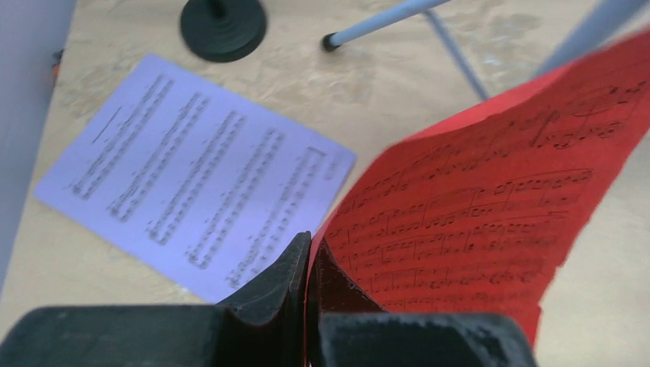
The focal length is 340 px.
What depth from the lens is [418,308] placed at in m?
0.239

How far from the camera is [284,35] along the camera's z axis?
42.9cm

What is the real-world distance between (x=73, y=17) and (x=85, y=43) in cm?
5.0

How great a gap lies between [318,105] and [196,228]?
19.3 centimetres

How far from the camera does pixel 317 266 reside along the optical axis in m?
0.101

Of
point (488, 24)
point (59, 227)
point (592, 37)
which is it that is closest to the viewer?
point (592, 37)

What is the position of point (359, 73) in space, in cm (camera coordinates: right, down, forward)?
(4.1, -13.2, 40.9)

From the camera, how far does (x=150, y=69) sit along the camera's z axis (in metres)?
0.422

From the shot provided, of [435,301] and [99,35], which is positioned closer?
[435,301]

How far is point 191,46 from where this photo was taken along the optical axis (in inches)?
16.44

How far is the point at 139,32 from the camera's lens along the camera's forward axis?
1.445 feet

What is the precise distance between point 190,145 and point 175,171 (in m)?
0.033

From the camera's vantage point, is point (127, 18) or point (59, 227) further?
point (127, 18)

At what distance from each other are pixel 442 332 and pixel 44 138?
51.2cm

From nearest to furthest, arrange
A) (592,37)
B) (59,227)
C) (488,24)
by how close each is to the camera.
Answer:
(592,37)
(59,227)
(488,24)

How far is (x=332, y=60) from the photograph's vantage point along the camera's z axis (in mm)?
416

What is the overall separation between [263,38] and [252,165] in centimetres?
16.9

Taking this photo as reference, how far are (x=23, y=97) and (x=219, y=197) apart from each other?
27.9cm

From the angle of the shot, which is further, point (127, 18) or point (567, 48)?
point (127, 18)

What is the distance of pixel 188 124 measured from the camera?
15.73 inches

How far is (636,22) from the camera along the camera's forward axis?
1.348 ft

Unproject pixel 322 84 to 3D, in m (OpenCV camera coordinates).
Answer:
(-0.003, -0.118, 0.407)

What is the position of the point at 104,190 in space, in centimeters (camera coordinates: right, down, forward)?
(-24.6, 0.8, 38.0)
